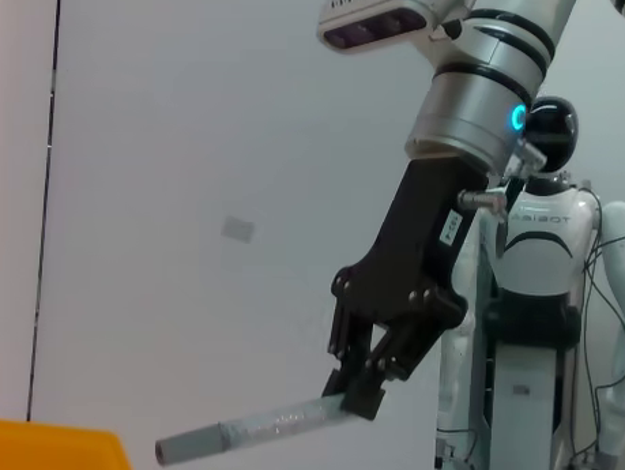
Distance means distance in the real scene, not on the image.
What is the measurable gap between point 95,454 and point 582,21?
235.4 centimetres

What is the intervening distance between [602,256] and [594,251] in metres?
0.037

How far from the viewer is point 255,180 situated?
785 mm

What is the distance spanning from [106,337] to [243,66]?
0.291m

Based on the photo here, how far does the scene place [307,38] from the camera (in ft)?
2.570

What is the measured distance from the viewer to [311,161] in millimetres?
779

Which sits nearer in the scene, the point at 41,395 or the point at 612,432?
the point at 41,395

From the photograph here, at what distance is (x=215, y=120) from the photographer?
794mm

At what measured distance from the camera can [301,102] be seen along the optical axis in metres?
0.782

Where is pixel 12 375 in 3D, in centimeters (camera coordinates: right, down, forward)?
(-28.2, 13.2, 78.8)

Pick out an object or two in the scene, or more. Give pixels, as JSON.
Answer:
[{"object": "knife", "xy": [248, 432]}]

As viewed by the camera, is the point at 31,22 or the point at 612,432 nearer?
the point at 31,22

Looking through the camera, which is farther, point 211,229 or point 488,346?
point 488,346

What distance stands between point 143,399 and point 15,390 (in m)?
0.121

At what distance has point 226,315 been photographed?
30.89 inches

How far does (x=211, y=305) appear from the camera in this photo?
2.583 feet

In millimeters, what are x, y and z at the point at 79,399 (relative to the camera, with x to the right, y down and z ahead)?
(-225, 160, 806)

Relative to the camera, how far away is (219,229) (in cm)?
78.9
